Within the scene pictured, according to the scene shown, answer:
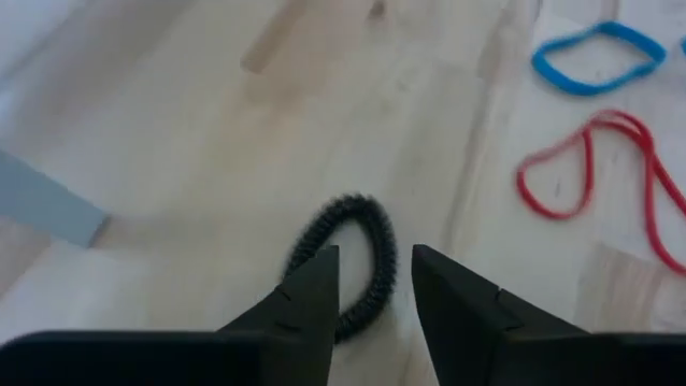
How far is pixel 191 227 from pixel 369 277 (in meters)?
0.073

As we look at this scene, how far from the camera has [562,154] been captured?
16.0cm

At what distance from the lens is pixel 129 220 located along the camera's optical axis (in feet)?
0.457

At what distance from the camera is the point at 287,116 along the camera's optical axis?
0.163 m

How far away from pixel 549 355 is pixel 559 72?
0.563 feet

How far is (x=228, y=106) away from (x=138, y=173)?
0.049m

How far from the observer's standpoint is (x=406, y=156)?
0.513 feet

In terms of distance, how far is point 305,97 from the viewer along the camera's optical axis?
0.167 m

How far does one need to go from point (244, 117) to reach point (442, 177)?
0.308ft

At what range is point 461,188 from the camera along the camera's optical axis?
0.151m

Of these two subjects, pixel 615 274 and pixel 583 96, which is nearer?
pixel 615 274

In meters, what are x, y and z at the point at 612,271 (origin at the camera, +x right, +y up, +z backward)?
(0.109, -0.032, -0.138)

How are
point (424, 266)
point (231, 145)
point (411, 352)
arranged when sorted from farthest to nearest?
1. point (231, 145)
2. point (411, 352)
3. point (424, 266)

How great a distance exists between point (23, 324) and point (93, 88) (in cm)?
10.5

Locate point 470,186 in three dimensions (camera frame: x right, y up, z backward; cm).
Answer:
(5.6, 0.3, -15.2)

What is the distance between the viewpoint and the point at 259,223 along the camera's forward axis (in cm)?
14.1

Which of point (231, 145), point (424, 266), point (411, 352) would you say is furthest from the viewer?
point (231, 145)

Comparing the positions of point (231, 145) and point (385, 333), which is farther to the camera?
point (231, 145)

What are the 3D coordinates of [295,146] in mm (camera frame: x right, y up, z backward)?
(-21, 21, -156)

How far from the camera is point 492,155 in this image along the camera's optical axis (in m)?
0.158

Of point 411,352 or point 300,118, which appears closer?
point 411,352

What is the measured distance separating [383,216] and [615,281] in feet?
0.317

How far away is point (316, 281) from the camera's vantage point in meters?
0.077
